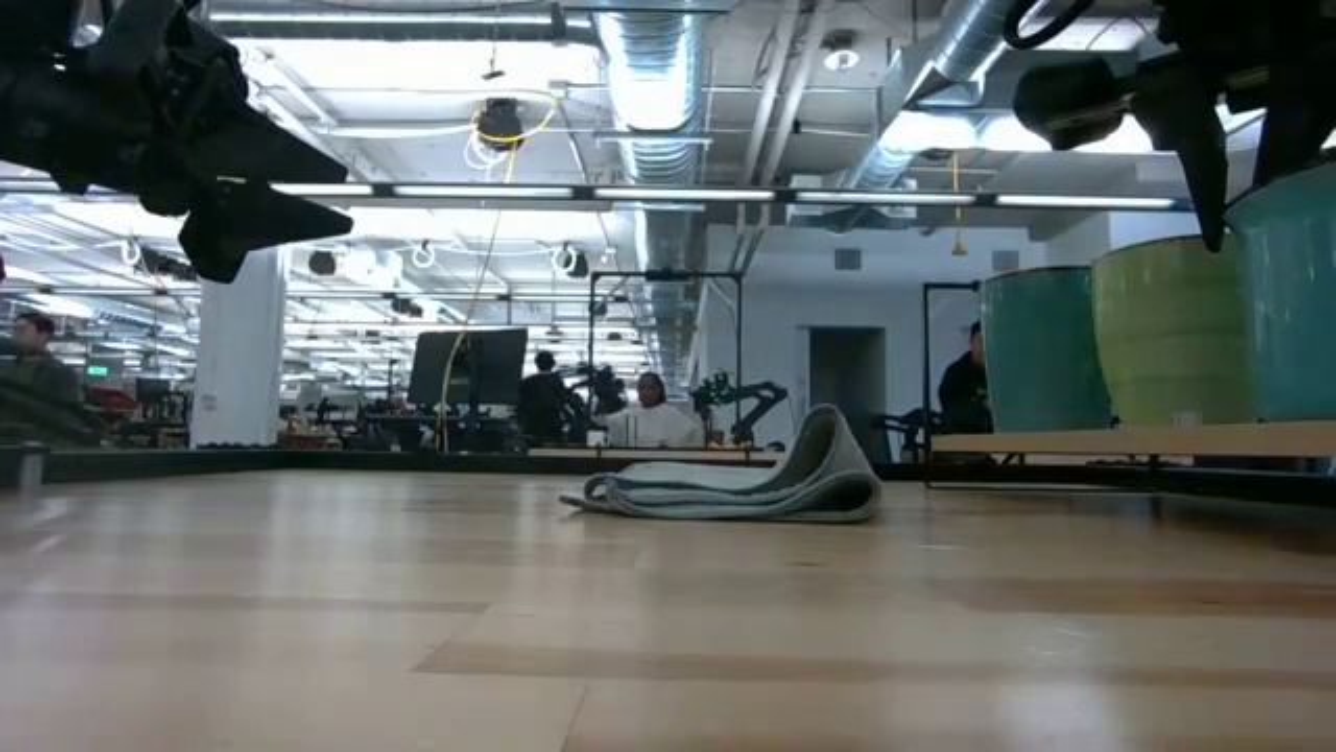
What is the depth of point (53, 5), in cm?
36.3
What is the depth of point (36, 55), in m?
0.380
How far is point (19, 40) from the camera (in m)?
0.361
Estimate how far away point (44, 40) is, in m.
0.375
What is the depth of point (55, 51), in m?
0.384
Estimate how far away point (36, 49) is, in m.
0.370
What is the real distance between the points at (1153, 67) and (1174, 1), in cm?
3.5
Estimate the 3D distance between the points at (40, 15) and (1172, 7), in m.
0.557
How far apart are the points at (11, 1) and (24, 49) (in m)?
0.032
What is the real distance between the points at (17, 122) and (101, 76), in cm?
9.5
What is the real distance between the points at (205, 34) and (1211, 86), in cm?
53.7
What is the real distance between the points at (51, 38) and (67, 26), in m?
0.015
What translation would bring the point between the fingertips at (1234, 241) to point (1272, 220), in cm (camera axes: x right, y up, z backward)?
1.1, 0.8, 0.6
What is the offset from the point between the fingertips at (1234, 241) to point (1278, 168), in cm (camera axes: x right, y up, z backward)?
0.7, 2.8, 1.5
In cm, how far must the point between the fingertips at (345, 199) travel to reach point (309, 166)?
3.5
